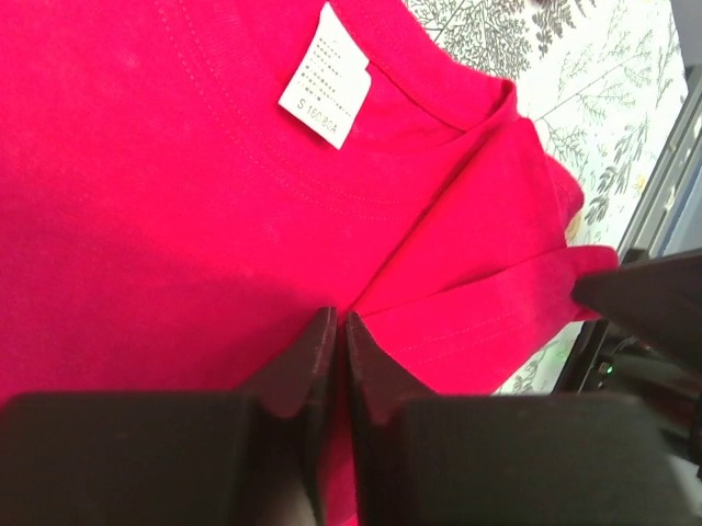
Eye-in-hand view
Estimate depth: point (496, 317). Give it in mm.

173 millimeters.

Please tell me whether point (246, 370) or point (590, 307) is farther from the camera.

Point (590, 307).

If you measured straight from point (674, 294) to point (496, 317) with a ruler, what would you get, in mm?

76 millimeters.

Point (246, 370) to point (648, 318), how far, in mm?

170 millimeters.

